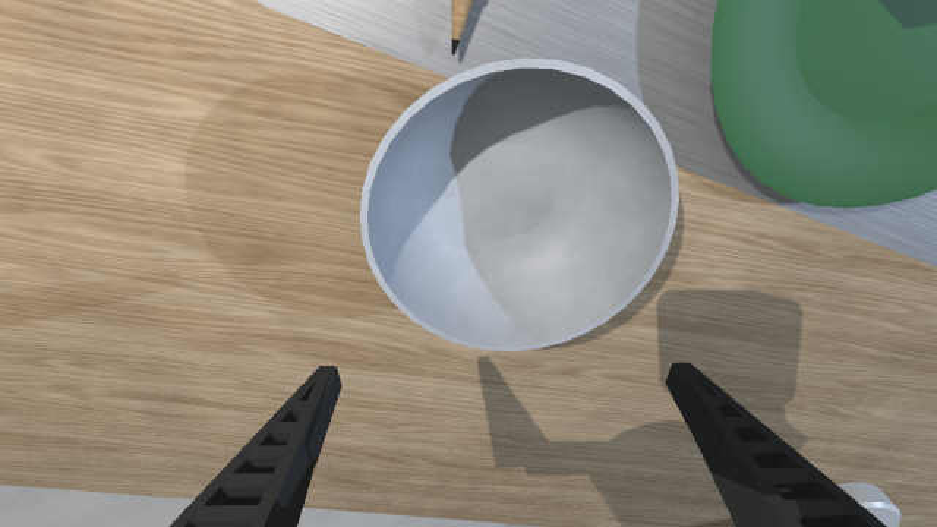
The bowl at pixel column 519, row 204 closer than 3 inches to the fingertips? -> no
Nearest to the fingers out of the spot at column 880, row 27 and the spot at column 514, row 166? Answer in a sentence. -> For the spot at column 880, row 27 versus the spot at column 514, row 166, the item nearer the tool tip is the spot at column 514, row 166.
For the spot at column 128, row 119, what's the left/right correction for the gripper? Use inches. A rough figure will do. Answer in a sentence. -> In the left-right direction, the spot at column 128, row 119 is displaced from the claw by 7 inches to the left.
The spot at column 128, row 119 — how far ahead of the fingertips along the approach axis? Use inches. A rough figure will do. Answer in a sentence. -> To be level with the spot at column 128, row 119, the gripper must still advance 4 inches.
